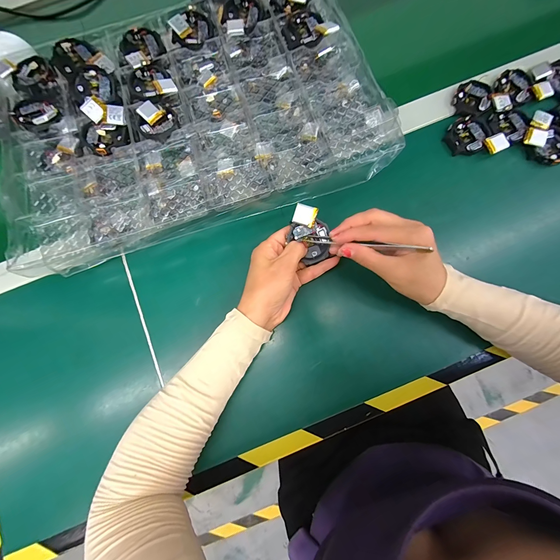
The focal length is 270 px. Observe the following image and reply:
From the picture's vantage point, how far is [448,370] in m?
0.299

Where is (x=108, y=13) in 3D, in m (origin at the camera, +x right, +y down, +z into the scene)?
(-0.280, -0.435, 0.435)

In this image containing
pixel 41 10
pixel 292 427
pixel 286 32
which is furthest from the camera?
pixel 41 10

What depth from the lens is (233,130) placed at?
32.2cm

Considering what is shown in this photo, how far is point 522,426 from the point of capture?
0.949 meters

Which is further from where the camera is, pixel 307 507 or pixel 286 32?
pixel 307 507

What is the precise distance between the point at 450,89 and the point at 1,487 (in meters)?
0.726

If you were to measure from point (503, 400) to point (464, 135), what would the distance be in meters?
1.064

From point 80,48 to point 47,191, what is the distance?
0.196 metres

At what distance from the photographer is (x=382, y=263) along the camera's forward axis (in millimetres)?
250

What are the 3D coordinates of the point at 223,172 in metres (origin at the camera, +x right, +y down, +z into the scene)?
(-0.064, -0.122, 0.303)

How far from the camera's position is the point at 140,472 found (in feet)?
0.739

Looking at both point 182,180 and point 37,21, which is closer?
point 182,180

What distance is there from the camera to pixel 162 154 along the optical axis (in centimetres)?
32.2

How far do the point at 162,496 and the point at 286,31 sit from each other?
0.518 m

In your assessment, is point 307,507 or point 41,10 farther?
point 41,10

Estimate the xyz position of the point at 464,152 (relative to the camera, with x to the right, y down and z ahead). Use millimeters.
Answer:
(236, -163, 341)

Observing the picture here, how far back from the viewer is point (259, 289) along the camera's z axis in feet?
0.847

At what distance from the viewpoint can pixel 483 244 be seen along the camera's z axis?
1.066 feet

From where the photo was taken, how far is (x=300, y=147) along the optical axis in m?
0.303

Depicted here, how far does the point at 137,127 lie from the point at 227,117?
10.9 cm

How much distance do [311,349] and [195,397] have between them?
13.5cm

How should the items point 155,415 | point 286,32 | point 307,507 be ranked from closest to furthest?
point 155,415 < point 286,32 < point 307,507
